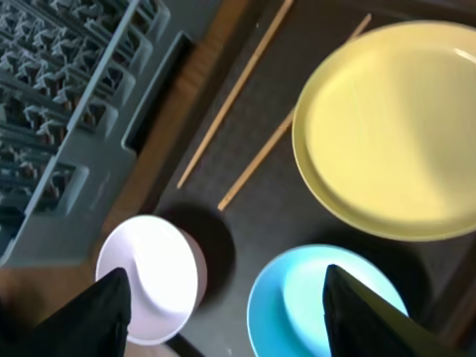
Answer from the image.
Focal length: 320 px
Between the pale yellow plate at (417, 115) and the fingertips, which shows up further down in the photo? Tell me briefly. In the photo, the fingertips appear further down.
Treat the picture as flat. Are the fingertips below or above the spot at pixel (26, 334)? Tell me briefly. The fingertips appear above the spot at pixel (26, 334) in the picture.
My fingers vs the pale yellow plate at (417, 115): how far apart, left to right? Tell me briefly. That's 0.17 m to the right.
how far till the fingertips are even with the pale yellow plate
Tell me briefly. Around 0.20 m forward.
